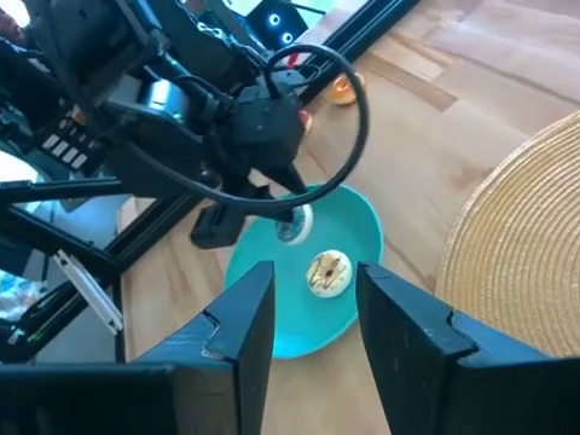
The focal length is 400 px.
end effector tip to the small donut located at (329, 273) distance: 28.1 centimetres
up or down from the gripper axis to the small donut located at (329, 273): down
